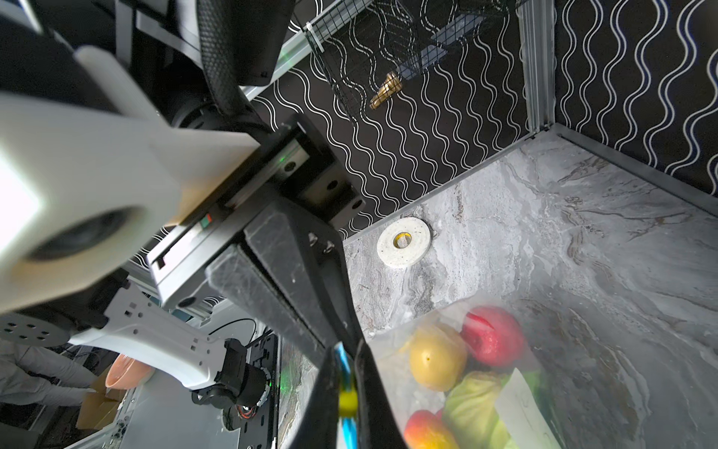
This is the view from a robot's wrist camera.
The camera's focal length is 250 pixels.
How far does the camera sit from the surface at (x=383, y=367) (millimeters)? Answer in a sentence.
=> The surface at (x=383, y=367) sits 363 mm from the camera.
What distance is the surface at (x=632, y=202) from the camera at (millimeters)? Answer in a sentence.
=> Relative to the camera, the surface at (x=632, y=202) sits at a depth of 374 mm.
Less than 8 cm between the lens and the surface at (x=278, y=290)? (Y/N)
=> N
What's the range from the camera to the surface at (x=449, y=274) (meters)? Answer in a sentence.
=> The camera sees the surface at (x=449, y=274) at a depth of 0.457 m.
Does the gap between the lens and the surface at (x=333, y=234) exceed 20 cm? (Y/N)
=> N
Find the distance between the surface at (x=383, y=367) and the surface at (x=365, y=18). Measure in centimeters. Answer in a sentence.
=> The surface at (x=383, y=367) and the surface at (x=365, y=18) sit about 52.7 cm from each other.
